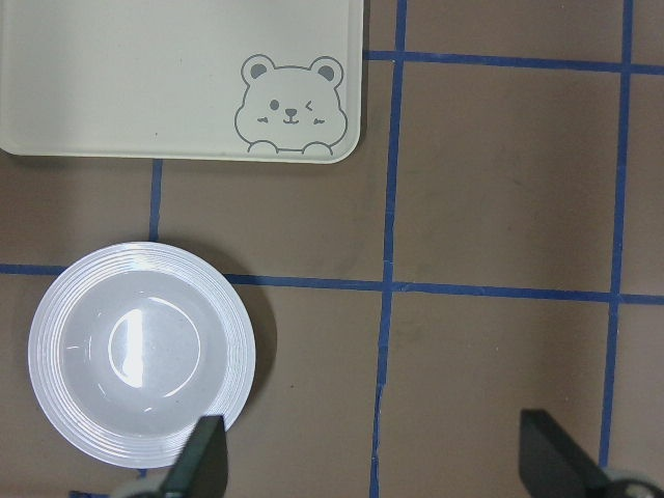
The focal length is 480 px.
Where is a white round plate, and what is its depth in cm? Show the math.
Position in the image: (141, 348)
Endpoints: (45, 412), (234, 292)
Apparent size = √((234 - 45)² + (412 - 292)²) = 224 px
Real size ≈ 22.2 cm
Distance = focal length · real size / apparent size = 480 · 22.2 / 224 = 47.6 cm
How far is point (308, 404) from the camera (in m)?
0.506
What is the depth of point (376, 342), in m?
0.505
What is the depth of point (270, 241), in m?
0.502
